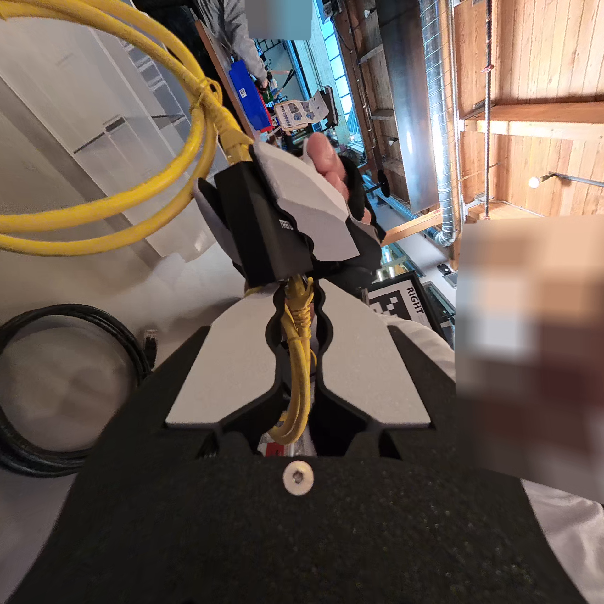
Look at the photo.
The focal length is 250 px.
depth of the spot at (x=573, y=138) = 215.2 cm
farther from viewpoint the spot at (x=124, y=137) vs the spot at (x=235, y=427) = The spot at (x=124, y=137)
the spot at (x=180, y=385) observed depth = 7.2 cm
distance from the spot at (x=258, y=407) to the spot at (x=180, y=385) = 2.4 cm
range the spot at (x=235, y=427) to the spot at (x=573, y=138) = 342.7 cm
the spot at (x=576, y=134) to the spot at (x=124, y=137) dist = 333.2 cm
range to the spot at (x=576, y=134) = 211.5 cm
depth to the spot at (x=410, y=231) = 434.0 cm
